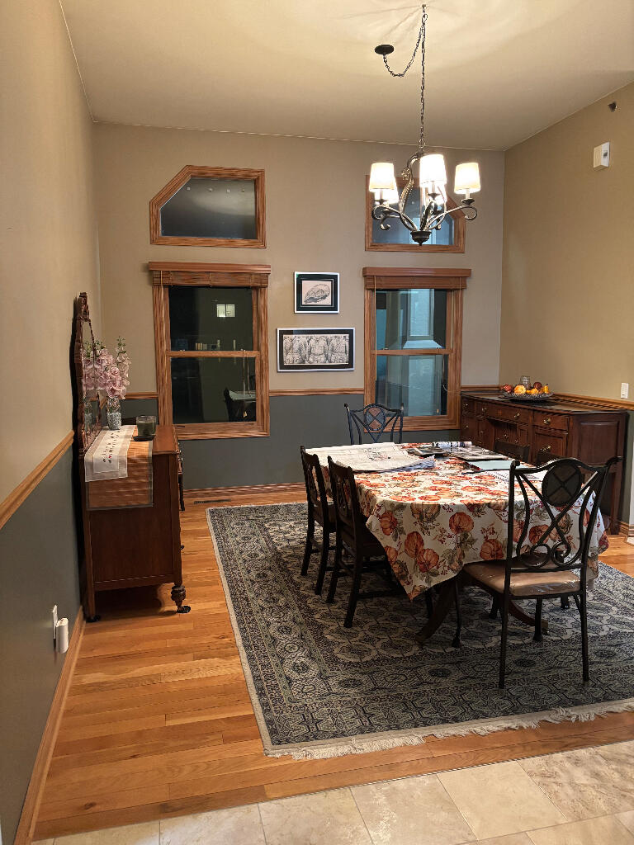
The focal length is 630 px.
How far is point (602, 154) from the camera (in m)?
5.051
